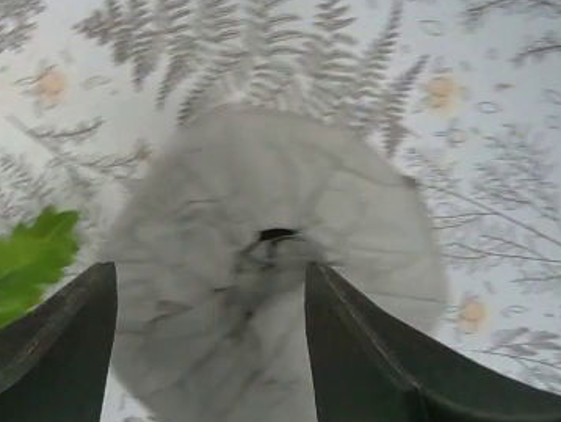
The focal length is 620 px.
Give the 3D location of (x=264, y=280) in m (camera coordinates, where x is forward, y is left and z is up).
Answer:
(0.184, 0.005, -0.020)

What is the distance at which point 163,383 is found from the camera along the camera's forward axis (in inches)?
7.16

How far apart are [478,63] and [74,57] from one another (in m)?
0.184

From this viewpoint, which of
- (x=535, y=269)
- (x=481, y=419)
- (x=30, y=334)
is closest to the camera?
(x=481, y=419)

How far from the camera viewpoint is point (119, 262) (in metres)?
0.176

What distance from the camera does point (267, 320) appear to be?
184 mm

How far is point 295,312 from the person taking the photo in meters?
0.185

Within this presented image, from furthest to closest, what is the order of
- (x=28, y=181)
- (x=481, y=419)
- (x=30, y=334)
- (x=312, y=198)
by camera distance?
(x=28, y=181) → (x=312, y=198) → (x=30, y=334) → (x=481, y=419)

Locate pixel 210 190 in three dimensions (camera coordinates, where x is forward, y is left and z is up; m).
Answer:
(0.175, 0.020, 0.006)

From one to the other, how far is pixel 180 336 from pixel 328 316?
7.4 cm

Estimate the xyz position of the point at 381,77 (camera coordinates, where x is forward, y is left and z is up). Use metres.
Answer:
(0.286, -0.046, 0.061)

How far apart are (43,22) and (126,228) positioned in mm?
141

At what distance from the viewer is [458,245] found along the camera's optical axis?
30.4 centimetres

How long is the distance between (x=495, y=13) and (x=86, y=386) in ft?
0.823

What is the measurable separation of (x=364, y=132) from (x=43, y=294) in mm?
161

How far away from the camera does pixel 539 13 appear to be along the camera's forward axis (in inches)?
11.37

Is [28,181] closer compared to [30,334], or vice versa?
[30,334]

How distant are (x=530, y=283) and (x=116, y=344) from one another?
214 millimetres

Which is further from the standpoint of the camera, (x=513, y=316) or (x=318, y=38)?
(x=513, y=316)

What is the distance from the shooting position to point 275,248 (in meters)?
0.183

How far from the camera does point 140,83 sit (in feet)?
0.902

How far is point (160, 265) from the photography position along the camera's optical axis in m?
0.176

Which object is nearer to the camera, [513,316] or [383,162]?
[383,162]
